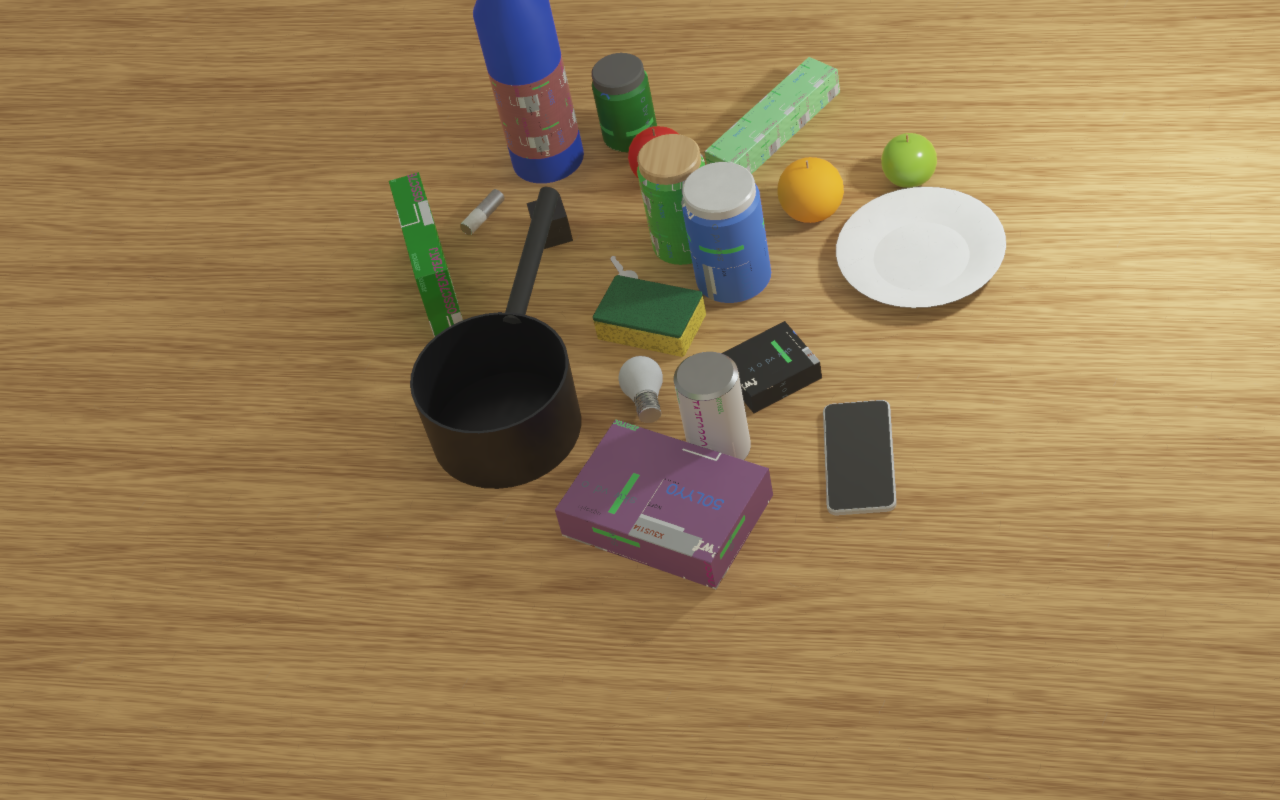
Find the depth of the spot at [738, 105]. (Unit: metres)
2.65 metres.
Give an estimate of the distance between the spot at [889, 194] and the plate at [921, 247]. (Unit: metres)
0.08 metres.
What is the distance between the camera and the plate at [921, 247]? (Unit: metres)
2.44 metres.
Roughly how far is the box at [777, 116] from the spot at [640, 509] in the actual scene? (Unit: metres)
0.60 metres.
depth from camera for the box at [777, 116]
(Unit: metres)
2.57 metres.
What's the camera's distance to the spot at [889, 194]? (Unit: metres)
2.48 metres.
